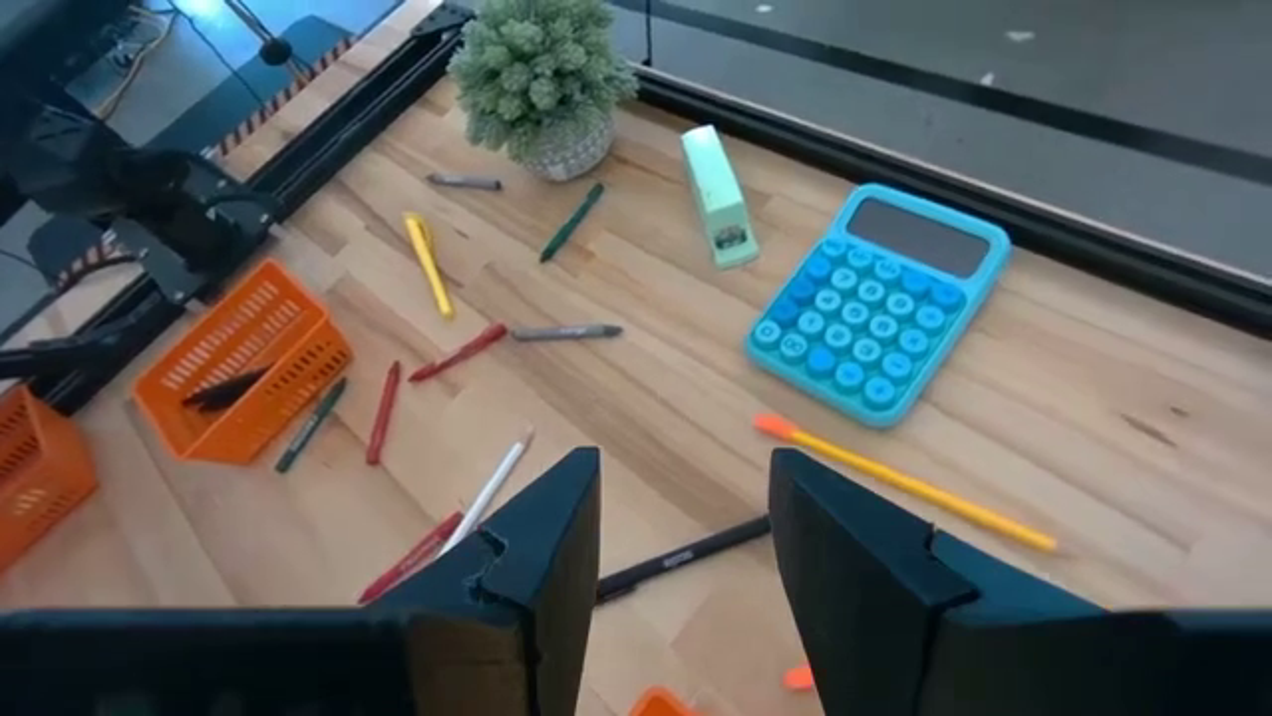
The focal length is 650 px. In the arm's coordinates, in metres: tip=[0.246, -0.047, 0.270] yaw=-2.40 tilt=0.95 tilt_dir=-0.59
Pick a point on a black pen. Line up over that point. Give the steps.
Black pen: pixel (617, 585)
Spot straight below the gripper: (814, 664)
Gap right in the picture ≈ -0.107 m
Gap up in the picture ≈ 0.046 m
Picture right, in the arm's axes = (cos(yaw), sin(yaw)) = (cos(-2.40), sin(-2.40)) = (-0.737, -0.675)
Picture up, in the arm's axes = (-sin(yaw), cos(yaw)) = (0.675, -0.737)
Move = gap right × picture right + gap up × picture up = -0.107 × (-0.737, -0.675) + 0.046 × (0.675, -0.737) = (0.110, 0.038) m
Goal = tip + move = (0.246, -0.047) + (0.110, 0.038) = (0.356, -0.009) m
Length of the move = √(0.110² + 0.038²) = 0.116 m
Lined up before moving (within 0.02 m)? 0.116 ≥ 0.02, so no
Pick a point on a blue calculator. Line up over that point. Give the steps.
Blue calculator: pixel (855, 335)
Spot straight below the gripper: (814, 664)
Gap right in the picture ≈ 0.053 m
Gap up in the picture ≈ 0.186 m
Picture right, in the arm's axes = (cos(yaw), sin(yaw)) = (cos(-2.40), sin(-2.40)) = (-0.737, -0.675)
Picture up, in the arm's axes = (-sin(yaw), cos(yaw)) = (0.675, -0.737)
Move = gap right × picture right + gap up × picture up = 0.053 × (-0.737, -0.675) + 0.186 × (0.675, -0.737) = (0.086, -0.173) m
Goal = tip + move = (0.246, -0.047) + (0.086, -0.173) = (0.332, -0.220) m
Length of the move = √(0.086² + (-0.173)²) = 0.193 m
Lined up before moving (within 0.02 m)? 0.193 ≥ 0.02, so no
